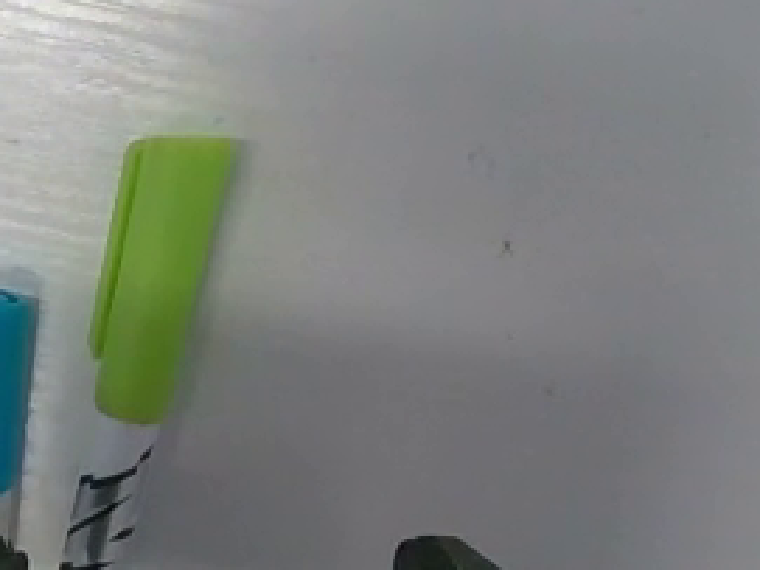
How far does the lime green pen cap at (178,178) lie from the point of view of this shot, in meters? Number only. 0.150
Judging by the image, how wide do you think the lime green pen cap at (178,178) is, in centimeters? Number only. 1.4
